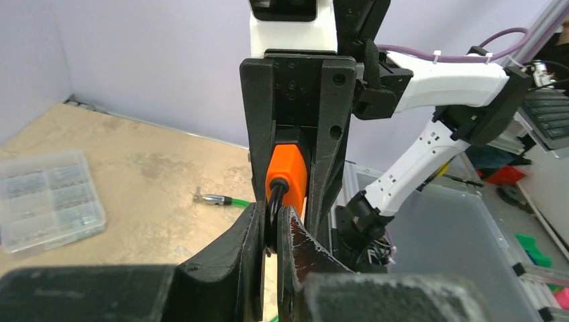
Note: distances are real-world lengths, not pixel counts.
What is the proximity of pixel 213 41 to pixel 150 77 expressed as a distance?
20.7 cm

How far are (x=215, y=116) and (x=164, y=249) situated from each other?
404 millimetres

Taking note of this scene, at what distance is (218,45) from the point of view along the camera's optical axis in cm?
68.9

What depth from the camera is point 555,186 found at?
226.1 centimetres

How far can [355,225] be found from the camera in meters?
0.61

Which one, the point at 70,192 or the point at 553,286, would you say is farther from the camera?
the point at 553,286

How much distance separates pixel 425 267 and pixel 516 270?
286 mm

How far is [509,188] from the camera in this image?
2.49m

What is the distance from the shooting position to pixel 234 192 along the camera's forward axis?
0.69 meters

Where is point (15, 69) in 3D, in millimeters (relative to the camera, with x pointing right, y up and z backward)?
(-570, 193, -599)

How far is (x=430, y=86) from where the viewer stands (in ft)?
1.14

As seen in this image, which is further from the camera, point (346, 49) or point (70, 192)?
point (70, 192)

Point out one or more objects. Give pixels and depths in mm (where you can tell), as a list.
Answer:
- shackle (274,202): 144 mm
- clear parts box (50,197)

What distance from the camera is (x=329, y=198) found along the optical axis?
0.661ft

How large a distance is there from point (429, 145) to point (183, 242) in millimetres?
488

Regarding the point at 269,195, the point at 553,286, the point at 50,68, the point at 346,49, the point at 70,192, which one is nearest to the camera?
the point at 269,195

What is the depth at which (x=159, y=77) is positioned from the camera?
29.61 inches

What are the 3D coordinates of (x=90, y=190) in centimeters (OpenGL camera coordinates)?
(-37.5, -5.3, -54.6)
